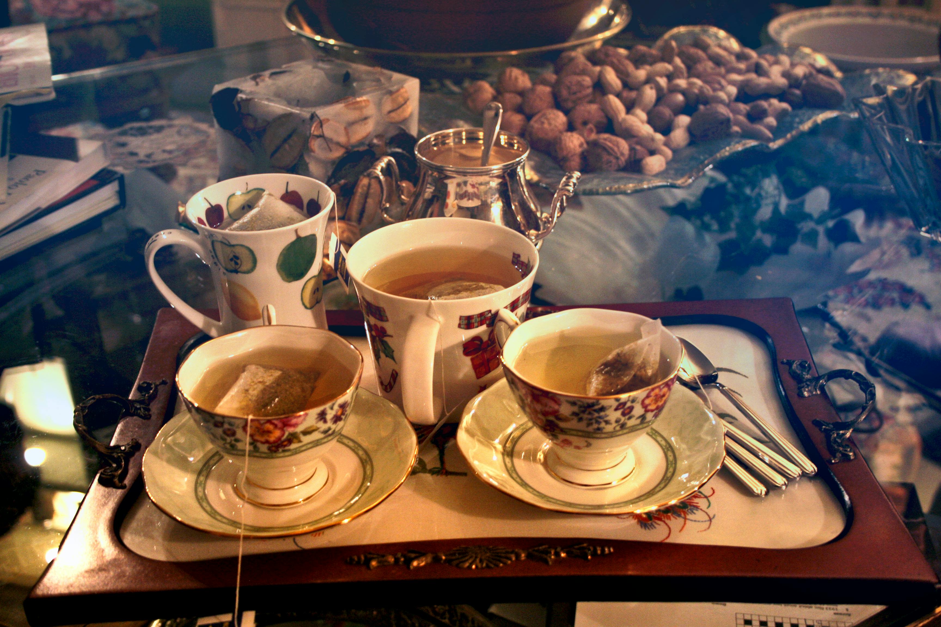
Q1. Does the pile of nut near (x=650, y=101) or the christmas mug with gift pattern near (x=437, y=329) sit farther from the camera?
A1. pile of nut

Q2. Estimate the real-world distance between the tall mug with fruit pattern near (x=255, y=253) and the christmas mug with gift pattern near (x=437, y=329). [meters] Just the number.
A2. 0.115

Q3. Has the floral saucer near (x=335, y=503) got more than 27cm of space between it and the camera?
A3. yep

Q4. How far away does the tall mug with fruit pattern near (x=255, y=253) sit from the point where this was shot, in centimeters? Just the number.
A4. 48.2

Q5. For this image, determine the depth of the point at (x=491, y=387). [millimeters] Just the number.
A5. 479

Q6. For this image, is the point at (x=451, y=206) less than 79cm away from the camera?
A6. yep

